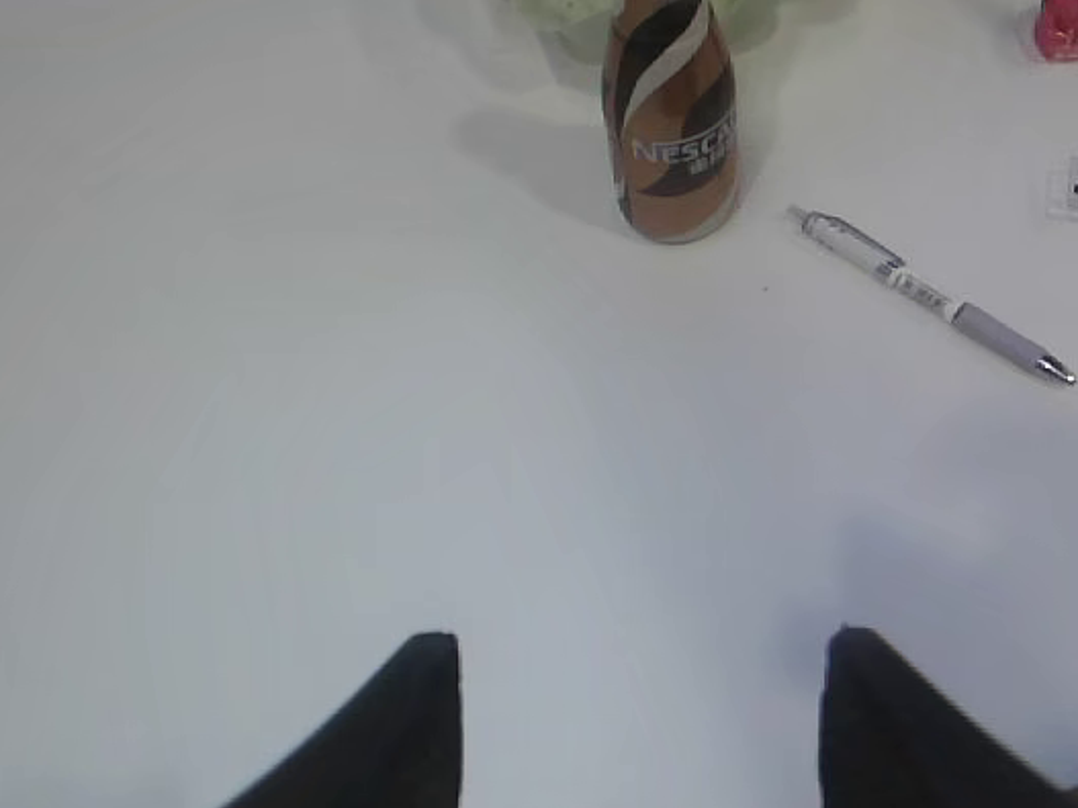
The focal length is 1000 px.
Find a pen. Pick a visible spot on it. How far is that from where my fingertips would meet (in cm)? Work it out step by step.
Where the fingertips would meet: at (640, 702), depth ≈ 12.0 cm
Pen: at (839, 236), depth ≈ 45.5 cm
Ahead = object depth - fingertip depth = 45.5 - 12.0 = 33.5 cm
Right of the fingertips ≈ 9.6 cm
Down from the fingertips ≈ -12.3 cm
Total distance = sqrt(ahead^2 + right^2 + down^2) = sqrt(33.5^2 + 9.6^2 + (-12.3)^2) = 37.0 cm
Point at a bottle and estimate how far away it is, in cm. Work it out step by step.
Position in the image: (667, 72)
Edge pixels: (605, 113), (735, 108)
Size in pixels = sqrt((735 - 605)^2 + (113 - 108)^2) = 130 px
Physical size ≈ 5.4 cm
Distance = focal length * physical size / size in pixels = 1000 * 5.4 / 130 = 41.5 cm
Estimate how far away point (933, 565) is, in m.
0.384
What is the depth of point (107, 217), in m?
0.522
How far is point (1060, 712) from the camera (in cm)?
35.4
